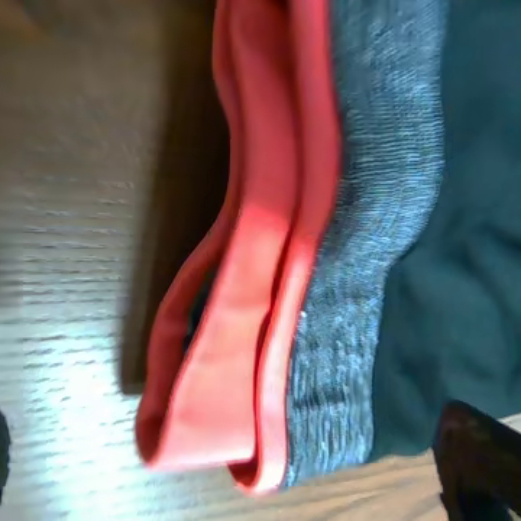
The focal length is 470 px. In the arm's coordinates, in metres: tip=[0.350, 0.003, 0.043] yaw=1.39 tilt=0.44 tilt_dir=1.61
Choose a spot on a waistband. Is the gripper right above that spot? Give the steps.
Waistband: pixel (252, 290)
Going straight down, the gripper lands at: (143, 328)
Error right in the image ≈ 0.024 m
Error up in the image ≈ 0.015 m
Image right, in the arm's axes = (cos(yaw), sin(yaw)) = (cos(1.39), sin(1.39)) = (0.180, 0.984)
Image up, in the arm's axes = (-sin(yaw), cos(yaw)) = (-0.984, 0.180)
Move = error right × image right + error up × image up = 0.024 × (0.180, 0.984) + 0.015 × (-0.984, 0.180) = (-0.010, 0.026) m
New position = tip + move = (0.350, 0.003) + (-0.010, 0.026) = (0.340, 0.029) m
Distance to move = √((-0.010)² + 0.026²) = 0.028 m
Lined up (within 0.02 m)? 0.028 ≥ 0.02, so no
